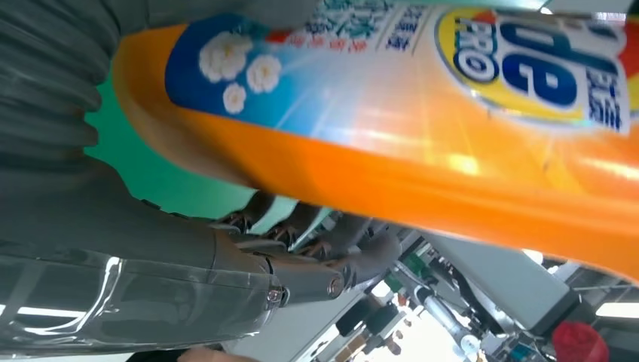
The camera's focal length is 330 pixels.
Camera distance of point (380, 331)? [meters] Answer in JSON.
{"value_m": 2.161}

